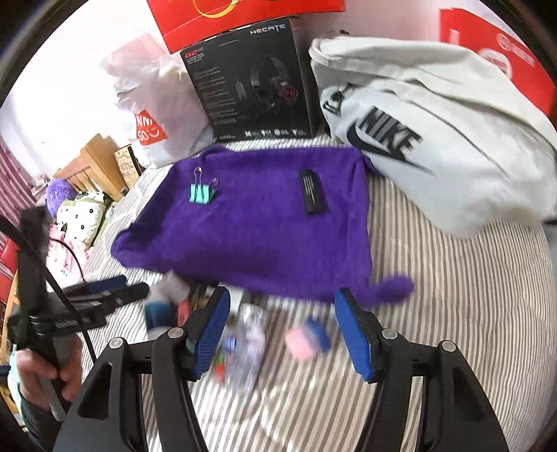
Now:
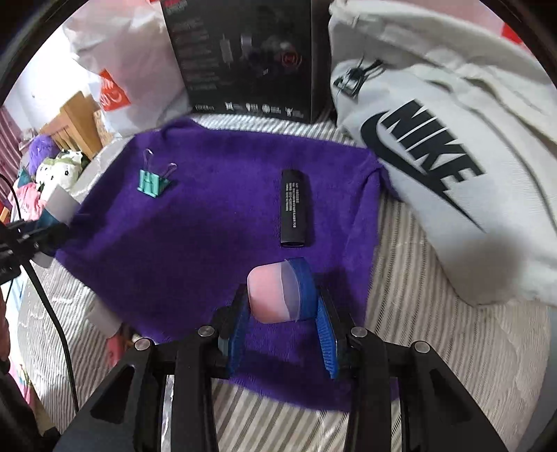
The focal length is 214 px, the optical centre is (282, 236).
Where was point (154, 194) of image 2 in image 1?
[205, 201]
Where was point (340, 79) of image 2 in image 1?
[326, 102]
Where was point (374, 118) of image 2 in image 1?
[353, 125]
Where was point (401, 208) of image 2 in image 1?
[385, 182]
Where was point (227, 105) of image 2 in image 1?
[246, 133]
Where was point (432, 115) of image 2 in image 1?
[386, 114]
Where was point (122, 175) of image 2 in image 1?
[170, 193]
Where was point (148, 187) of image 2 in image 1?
[200, 197]
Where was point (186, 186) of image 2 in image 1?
[230, 193]
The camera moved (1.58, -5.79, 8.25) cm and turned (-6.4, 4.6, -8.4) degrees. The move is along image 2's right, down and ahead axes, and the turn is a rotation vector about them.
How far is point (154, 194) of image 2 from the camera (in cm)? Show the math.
Match in image 1: (205, 201)
Lens distortion: too large to triangulate
Estimated depth ≈ 21.1 cm
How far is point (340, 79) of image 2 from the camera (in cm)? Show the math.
Match in image 1: (326, 102)
Lens distortion: too large to triangulate
Estimated depth ≈ 18.0 cm
